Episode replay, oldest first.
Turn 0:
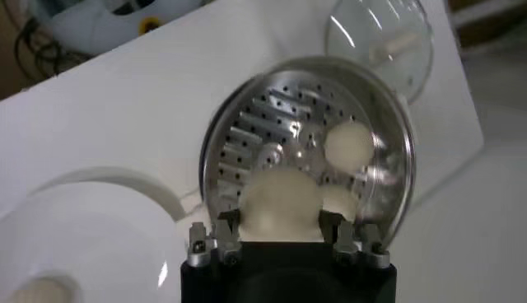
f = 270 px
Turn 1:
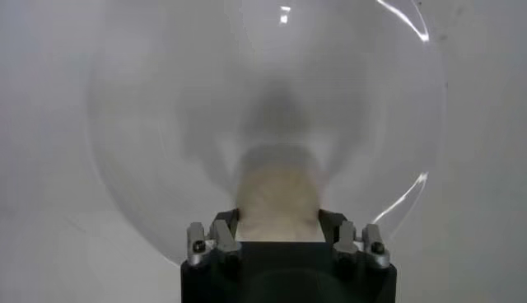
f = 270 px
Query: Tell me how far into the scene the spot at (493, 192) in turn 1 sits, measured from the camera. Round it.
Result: approx. 30 centimeters
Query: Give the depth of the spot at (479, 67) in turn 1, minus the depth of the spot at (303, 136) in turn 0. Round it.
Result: -12 centimeters
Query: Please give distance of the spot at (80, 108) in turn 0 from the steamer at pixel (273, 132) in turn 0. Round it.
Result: approx. 32 centimeters
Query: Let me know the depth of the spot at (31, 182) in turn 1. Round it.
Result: approx. 23 centimeters
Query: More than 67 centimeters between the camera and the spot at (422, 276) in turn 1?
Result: no
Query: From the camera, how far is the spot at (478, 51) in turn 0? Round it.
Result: approx. 141 centimeters
